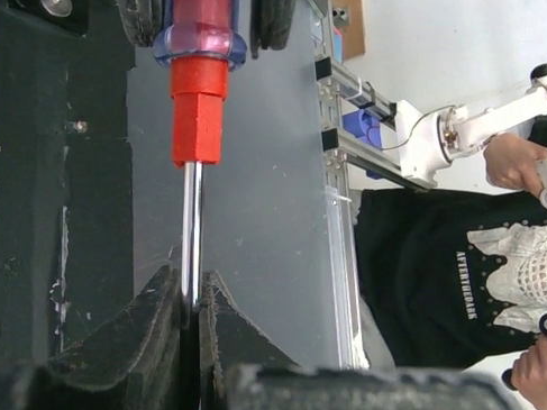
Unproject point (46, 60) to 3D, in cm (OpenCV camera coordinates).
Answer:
(-18.4, -11.8, 37.5)

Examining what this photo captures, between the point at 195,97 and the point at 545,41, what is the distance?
7.529ft

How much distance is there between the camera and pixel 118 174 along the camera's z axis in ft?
1.368

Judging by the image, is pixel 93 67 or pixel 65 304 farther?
pixel 93 67

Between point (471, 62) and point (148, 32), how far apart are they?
2.297 metres

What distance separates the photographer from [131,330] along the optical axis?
8.8 centimetres

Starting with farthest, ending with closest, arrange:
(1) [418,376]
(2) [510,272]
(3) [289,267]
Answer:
(2) [510,272] > (3) [289,267] > (1) [418,376]

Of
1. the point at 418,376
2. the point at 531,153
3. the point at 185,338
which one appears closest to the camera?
the point at 418,376

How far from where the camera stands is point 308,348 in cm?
63.3

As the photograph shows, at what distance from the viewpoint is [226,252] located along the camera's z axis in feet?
1.720

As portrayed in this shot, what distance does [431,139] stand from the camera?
0.964m

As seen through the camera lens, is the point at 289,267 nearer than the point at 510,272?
Yes

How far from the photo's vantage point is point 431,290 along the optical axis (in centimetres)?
110.3

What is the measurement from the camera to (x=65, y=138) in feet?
1.237

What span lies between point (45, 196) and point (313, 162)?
44.9cm

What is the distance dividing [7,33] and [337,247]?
0.535 metres

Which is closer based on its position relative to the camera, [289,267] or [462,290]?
[289,267]

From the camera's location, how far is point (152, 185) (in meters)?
0.450

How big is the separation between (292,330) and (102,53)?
38.9cm

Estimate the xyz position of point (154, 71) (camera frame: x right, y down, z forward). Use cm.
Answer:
(-12.0, -13.4, 48.0)

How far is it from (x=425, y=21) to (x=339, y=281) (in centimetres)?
189.4

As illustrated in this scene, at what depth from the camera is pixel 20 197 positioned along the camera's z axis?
13.23 inches

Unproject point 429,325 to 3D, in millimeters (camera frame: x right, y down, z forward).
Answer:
(335, 263, 1104)
